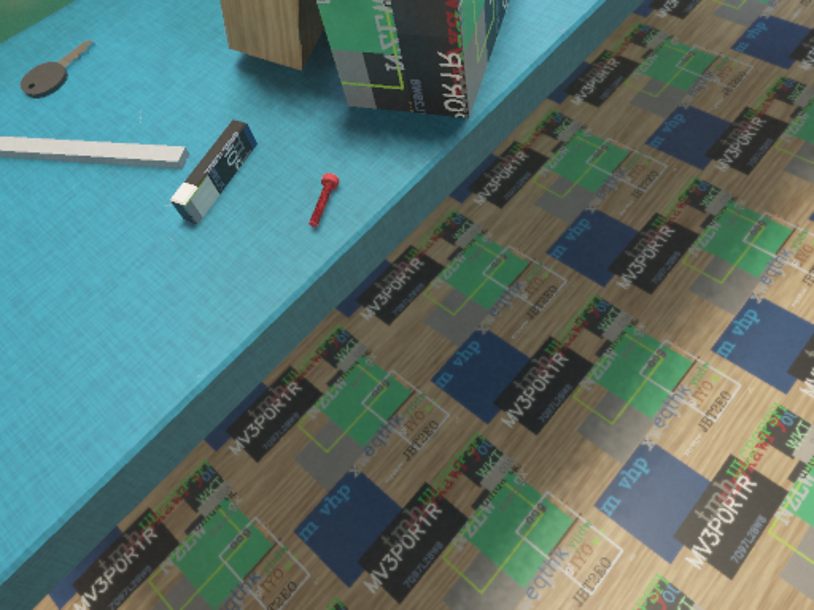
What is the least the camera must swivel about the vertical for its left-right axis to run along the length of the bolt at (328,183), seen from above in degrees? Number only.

75

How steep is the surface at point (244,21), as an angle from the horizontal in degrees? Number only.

90

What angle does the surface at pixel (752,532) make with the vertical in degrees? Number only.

90

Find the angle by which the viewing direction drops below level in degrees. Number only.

58

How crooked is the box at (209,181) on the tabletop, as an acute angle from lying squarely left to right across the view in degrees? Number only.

64

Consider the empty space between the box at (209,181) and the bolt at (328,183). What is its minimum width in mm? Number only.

44

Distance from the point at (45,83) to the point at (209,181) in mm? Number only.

146

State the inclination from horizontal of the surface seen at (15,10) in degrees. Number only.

90

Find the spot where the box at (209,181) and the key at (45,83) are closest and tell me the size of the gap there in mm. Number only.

127

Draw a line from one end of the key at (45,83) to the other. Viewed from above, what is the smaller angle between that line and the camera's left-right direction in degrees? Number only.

59

